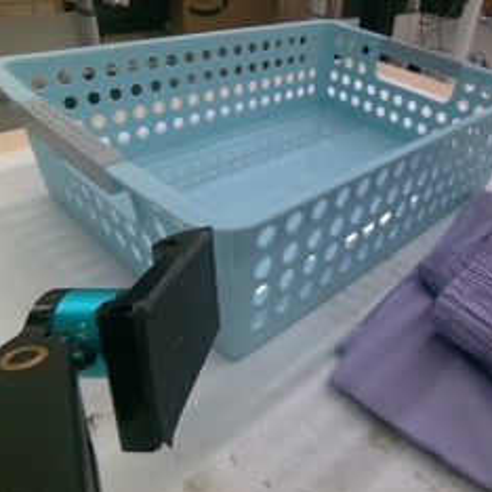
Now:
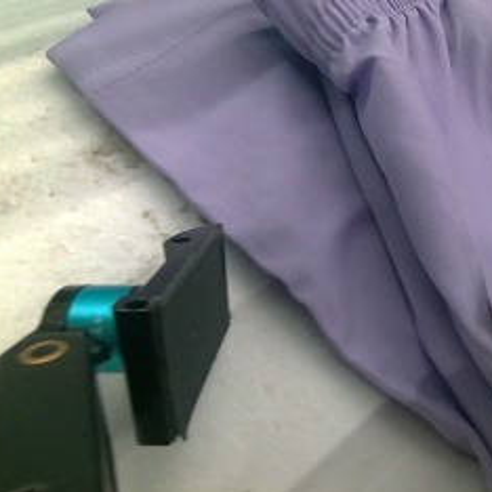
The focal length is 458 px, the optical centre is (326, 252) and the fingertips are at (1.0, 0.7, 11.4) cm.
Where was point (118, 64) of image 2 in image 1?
[370, 378]
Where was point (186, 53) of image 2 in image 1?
[402, 361]
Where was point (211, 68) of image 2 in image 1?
[421, 368]
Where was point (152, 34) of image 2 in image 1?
[380, 354]
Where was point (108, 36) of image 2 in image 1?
[358, 362]
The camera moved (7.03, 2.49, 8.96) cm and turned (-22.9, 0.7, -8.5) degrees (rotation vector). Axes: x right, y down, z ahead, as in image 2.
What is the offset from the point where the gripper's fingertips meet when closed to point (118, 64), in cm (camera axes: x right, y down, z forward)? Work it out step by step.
In image 1: (370, 378)
Lens distortion: small
Without the rotation = (370, 378) rotated by (22.9, -0.7, 8.5) degrees = (358, 197)
Parallax in x = 358 - 118 = 240 px
Pixels from centre = 358 - 326 = 32 px
Depth = (focal length · move right - pixels from centre · move ahead) / parallax = (458 · 7.03 - 32 · 8.96) / 240 = (3219.74 - 286.72) / 240 = 2933.02 / 240 = 12.2 cm
Right of the camera = (x - centre x) · depth / focal length = (118 - 326) · 12.2 / 458 = -5.5 cm
Down from the camera = (y - centre y) · depth / focal length = (64 - 252) · 12.2 / 458 = -5.0 cm
Offset = (right, down, depth) - fingertips = (-5.5, -5.0, 12.2) - (1.0, 0.7, 11.4) = (-6.5, -5.7, 0.8) cm
Would closing now pinch that exact spot? no
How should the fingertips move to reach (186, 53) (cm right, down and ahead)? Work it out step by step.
In image 1: (402, 361)
Lens distortion: small
Without the rotation = (402, 361) rotated by (22.9, -0.7, 8.5) degrees = (392, 185)
Parallax in x = 392 - 186 = 206 px
Pixels from centre = 392 - 326 = 66 px
Depth = (focal length · move right - pixels from centre · move ahead) / parallax = (458 · 7.03 - 66 · 8.96) / 206 = (3219.74 - 591.36) / 206 = 2628.38 / 206 = 12.8 cm
Right of the camera = (x - centre x) · depth / focal length = (186 - 326) · 12.8 / 458 = -3.9 cm
Down from the camera = (y - centre y) · depth / focal length = (53 - 252) · 12.8 / 458 = -5.6 cm
Offset = (right, down, depth) - fingertips = (-3.9, -5.6, 12.8) - (1.0, 0.7, 11.4) = (-4.9, -6.3, 1.4) cm
Would closing now pinch that exact spot? no
